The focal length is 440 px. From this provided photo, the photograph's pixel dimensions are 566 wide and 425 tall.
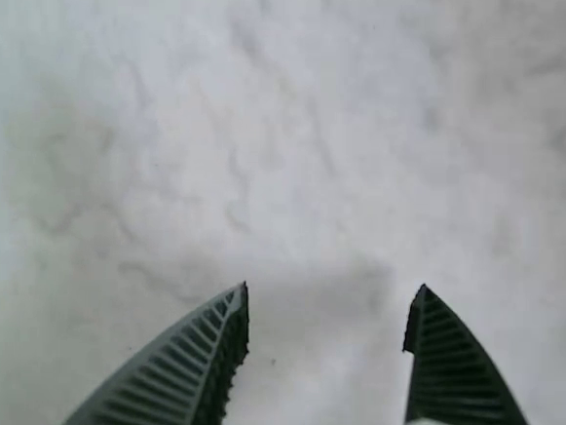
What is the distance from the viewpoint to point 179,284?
13.7 cm

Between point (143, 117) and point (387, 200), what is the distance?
76 millimetres

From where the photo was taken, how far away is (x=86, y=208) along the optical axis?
140 millimetres

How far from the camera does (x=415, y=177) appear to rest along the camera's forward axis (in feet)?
0.398

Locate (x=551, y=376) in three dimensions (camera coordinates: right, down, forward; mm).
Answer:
(72, 44, 122)

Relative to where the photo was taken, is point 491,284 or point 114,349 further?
point 114,349

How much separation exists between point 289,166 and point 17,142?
90mm

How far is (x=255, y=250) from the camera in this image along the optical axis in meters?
0.132

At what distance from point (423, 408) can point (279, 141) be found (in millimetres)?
76

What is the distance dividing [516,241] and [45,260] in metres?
0.143

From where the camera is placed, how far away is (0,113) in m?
0.140

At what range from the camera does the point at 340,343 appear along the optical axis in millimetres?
131

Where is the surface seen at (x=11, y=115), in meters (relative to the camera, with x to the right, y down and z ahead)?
(-0.088, -0.031, 0.140)

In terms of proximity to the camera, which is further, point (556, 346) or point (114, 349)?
point (114, 349)

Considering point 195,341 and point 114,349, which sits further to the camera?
point 114,349

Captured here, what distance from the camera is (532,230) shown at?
0.388 feet

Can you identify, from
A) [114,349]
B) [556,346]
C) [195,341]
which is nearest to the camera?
[195,341]

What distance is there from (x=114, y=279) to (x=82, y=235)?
1.8 centimetres

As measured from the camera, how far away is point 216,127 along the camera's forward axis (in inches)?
5.07

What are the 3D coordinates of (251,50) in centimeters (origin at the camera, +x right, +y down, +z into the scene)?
(-0.9, -4.5, 12.4)

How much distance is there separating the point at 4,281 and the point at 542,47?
0.576 feet

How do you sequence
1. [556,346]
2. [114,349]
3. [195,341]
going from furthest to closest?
1. [114,349]
2. [556,346]
3. [195,341]

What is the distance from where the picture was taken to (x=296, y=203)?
12.8cm
